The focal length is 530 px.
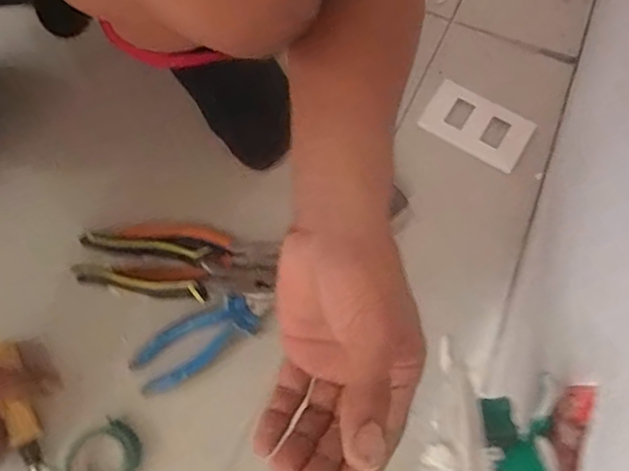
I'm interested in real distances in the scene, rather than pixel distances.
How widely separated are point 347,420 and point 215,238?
33.6cm

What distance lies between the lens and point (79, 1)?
0.288 meters

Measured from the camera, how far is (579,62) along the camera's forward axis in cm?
56.3

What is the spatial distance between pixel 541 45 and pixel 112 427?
60.9 cm

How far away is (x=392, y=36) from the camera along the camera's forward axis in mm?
334

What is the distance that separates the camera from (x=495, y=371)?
49.4 cm

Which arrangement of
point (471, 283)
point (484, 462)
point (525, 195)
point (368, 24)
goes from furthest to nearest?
point (471, 283) → point (525, 195) → point (484, 462) → point (368, 24)

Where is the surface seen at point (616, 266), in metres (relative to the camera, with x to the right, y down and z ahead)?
(0.257, 0.028, 0.412)

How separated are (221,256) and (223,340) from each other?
0.269ft

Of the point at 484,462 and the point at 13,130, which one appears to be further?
the point at 13,130

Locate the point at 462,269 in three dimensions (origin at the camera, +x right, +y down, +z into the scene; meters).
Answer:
(0.186, 0.043, 0.639)

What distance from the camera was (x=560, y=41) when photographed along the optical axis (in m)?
0.581

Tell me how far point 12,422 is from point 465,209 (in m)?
0.493

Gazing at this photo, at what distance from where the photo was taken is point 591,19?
0.580 m

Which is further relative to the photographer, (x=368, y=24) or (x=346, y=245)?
(x=368, y=24)

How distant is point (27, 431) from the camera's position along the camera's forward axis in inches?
21.41

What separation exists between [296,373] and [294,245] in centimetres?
8.3

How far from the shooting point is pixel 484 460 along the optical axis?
0.468 m

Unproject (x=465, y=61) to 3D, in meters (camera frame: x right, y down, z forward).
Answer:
(0.181, -0.207, 0.590)

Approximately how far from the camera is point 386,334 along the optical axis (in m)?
0.268

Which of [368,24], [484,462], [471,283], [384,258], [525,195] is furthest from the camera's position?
[471,283]

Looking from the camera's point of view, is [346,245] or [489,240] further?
[489,240]

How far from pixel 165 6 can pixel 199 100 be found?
354 mm
